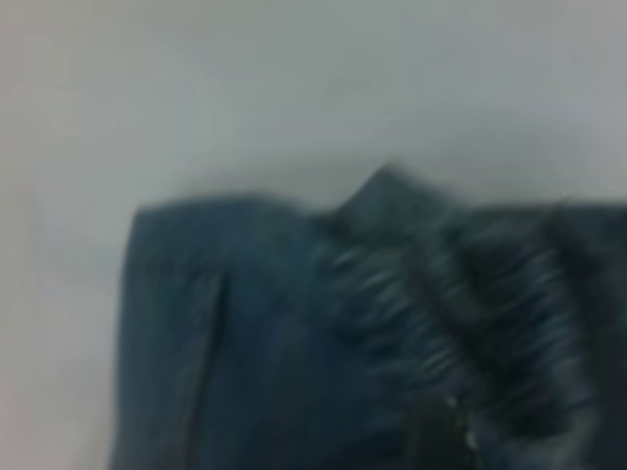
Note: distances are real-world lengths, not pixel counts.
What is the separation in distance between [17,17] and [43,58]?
51mm

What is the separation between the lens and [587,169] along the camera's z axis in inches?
14.11

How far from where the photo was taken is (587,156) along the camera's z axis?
0.360m

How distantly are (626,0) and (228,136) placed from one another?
223 millimetres

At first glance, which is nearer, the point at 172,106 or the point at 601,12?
the point at 601,12

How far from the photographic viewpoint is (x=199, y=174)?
473 mm

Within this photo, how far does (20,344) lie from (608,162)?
377 millimetres

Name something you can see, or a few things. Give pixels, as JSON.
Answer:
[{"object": "pants", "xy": [292, 358]}]

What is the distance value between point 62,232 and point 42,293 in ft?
0.138

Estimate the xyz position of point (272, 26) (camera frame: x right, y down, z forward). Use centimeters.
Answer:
(-2.3, -12.0, 46.0)

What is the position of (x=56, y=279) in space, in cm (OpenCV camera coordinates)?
(-16.6, 2.9, 51.7)

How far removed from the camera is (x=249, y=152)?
457 mm

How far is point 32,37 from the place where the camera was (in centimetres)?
57.5

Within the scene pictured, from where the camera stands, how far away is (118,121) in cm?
51.5

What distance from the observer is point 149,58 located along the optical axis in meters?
0.510

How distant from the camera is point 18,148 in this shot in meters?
0.562
